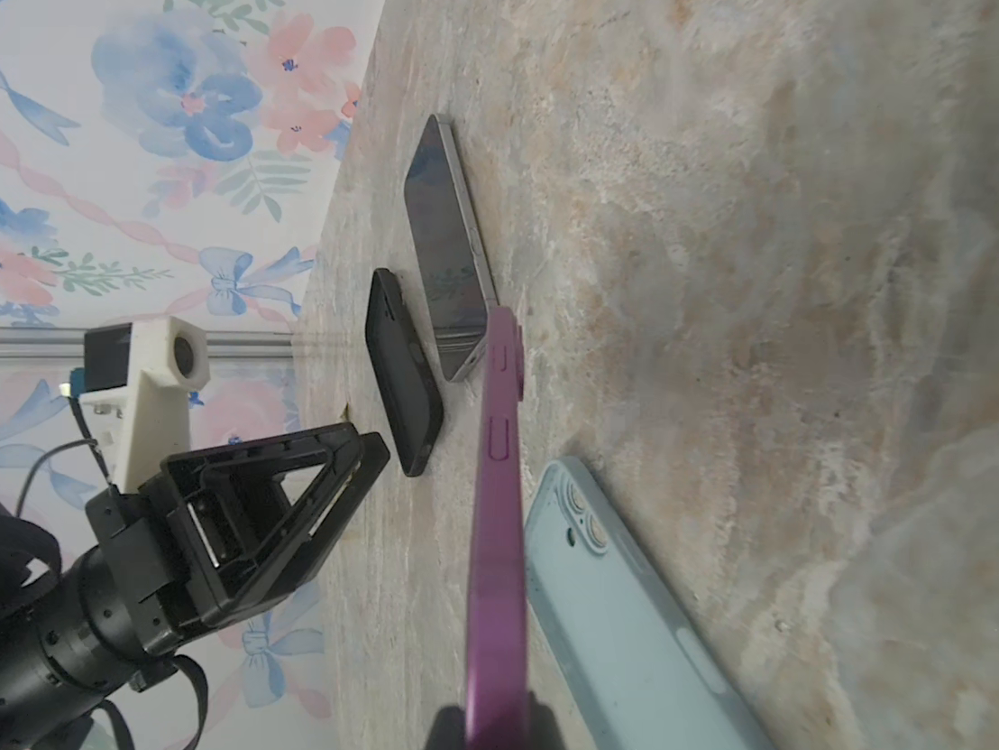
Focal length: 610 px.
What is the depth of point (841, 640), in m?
0.162
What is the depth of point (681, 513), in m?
0.213
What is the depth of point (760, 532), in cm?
18.4
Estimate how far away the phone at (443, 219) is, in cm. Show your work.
True size ≈ 15.1 cm
Endpoints: (424, 127), (474, 361)
Size in the image = √((474 - 424)² + (361 - 127)²) = 239 px
Distance = focal length · true size / size in the image = 610 · 15.1 / 239 = 38.5 cm
